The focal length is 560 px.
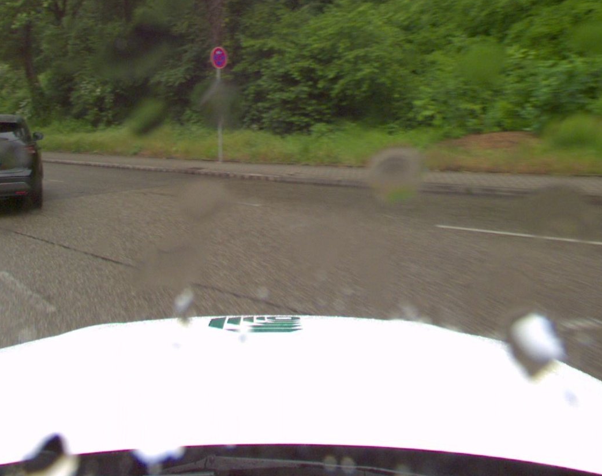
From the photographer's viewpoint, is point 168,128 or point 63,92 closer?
point 168,128

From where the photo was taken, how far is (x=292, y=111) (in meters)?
17.3

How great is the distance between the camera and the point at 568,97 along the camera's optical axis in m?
13.3

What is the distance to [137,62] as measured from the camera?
77.7 ft

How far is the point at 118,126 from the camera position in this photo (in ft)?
82.9

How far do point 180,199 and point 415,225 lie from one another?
4182 millimetres

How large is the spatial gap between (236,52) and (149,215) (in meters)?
14.9

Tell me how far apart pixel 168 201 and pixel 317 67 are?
8.46m

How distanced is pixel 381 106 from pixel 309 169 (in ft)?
15.2

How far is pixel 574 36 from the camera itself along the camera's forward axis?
15.5m

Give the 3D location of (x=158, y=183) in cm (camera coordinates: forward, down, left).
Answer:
(1221, -115, 319)

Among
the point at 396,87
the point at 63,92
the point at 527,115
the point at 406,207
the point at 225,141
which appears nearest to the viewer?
the point at 406,207

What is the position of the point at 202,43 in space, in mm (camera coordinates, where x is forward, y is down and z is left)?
(21984, -7857, 4108)

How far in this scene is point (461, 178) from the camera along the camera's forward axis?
1107 centimetres

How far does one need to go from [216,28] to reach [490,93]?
948 cm

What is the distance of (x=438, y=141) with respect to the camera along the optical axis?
14819 millimetres

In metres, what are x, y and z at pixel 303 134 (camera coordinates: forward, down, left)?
(17.39, -3.14, -0.02)

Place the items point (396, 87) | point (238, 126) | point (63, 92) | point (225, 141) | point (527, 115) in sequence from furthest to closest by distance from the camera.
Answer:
1. point (63, 92)
2. point (238, 126)
3. point (225, 141)
4. point (396, 87)
5. point (527, 115)

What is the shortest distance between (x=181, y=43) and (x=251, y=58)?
19.7 feet

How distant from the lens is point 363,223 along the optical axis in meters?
7.48

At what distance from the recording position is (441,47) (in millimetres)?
18652

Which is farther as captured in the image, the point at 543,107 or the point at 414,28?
the point at 414,28
